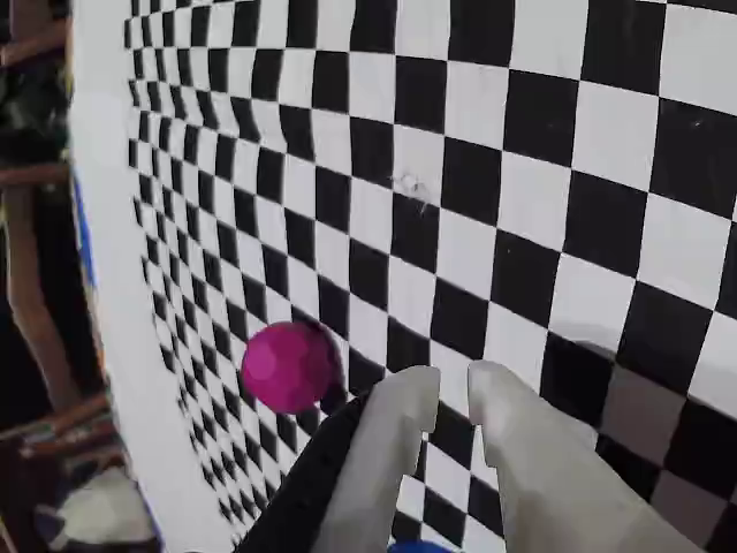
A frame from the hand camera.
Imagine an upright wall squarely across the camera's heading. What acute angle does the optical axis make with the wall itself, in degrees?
54

